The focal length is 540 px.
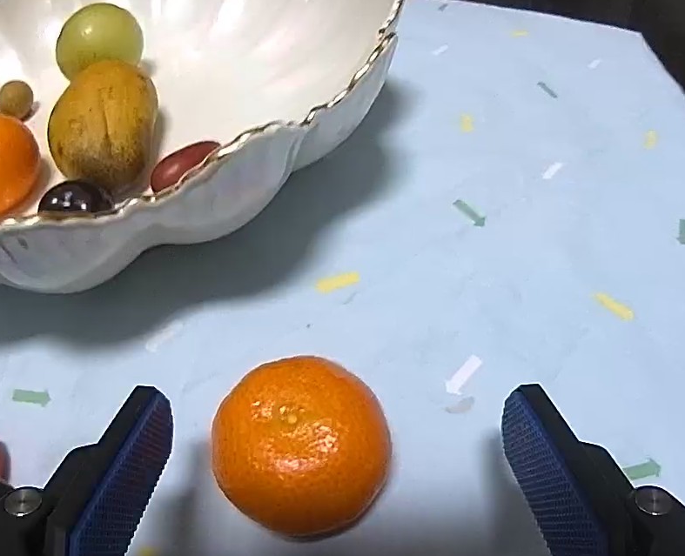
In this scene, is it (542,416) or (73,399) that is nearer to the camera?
(542,416)

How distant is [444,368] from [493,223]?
6.7 cm

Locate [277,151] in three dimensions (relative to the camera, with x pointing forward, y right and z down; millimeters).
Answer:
(137, -17, -33)

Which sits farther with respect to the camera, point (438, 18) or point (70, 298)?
point (438, 18)

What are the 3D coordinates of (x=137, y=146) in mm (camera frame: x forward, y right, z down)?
(197, -81, -51)

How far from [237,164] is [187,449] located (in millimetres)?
82

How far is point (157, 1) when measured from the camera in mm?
289

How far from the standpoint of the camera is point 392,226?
200 millimetres

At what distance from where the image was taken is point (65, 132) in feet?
0.62

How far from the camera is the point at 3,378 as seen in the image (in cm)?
15.9

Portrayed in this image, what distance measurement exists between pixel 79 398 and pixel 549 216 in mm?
183

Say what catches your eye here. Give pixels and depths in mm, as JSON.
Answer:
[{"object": "orange", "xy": [300, 445], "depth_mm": 113}]

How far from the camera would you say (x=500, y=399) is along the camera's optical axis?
0.500 ft

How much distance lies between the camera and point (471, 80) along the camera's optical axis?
26.8 cm

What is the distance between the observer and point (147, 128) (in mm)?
205

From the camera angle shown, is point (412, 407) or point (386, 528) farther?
point (412, 407)

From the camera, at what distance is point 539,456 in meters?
0.10

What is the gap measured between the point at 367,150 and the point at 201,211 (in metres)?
0.11
